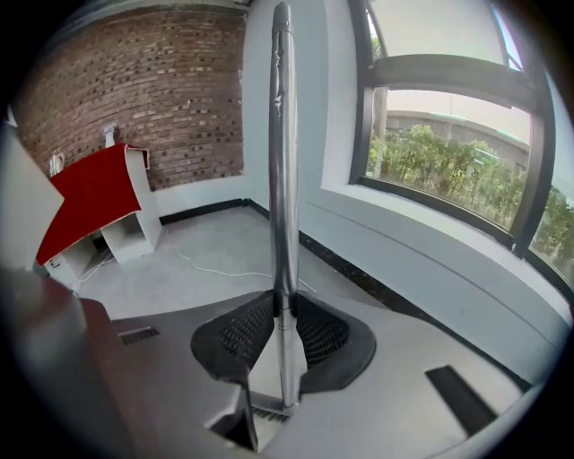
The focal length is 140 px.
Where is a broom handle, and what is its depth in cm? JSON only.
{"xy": [283, 194], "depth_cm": 9.5}
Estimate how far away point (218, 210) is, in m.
1.34
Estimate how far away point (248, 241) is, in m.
0.88
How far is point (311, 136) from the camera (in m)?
0.56
